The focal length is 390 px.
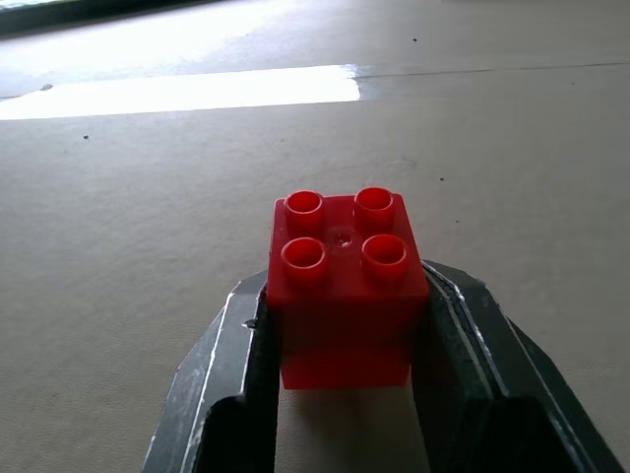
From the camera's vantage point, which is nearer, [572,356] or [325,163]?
[572,356]

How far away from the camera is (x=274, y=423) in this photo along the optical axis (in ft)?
0.240

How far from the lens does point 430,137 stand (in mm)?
173

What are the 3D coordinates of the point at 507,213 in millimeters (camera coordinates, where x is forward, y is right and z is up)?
(133, 69, 8)

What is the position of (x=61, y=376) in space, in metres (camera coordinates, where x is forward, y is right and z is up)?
(0.101, -0.065, -0.037)

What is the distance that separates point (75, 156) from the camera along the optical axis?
0.623 feet

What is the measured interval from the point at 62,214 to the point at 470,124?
0.596ft

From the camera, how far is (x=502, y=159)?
0.156 metres

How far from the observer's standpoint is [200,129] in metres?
0.197

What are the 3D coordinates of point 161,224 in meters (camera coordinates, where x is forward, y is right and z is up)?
(0.146, -0.055, 0.005)

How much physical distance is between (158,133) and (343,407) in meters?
0.166

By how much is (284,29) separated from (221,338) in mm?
301

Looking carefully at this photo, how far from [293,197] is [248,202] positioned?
0.218 ft

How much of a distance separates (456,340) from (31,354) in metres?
0.113

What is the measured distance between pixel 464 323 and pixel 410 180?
0.095 m

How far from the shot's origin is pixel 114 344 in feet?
0.352

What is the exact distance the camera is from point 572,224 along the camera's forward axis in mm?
127

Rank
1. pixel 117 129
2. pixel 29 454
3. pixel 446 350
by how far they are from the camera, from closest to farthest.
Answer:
pixel 446 350 → pixel 29 454 → pixel 117 129

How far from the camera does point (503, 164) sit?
0.153 m

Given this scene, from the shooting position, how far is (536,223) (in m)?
0.128

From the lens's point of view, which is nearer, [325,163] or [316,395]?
[316,395]

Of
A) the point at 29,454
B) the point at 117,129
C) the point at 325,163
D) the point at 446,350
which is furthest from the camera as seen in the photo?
the point at 117,129
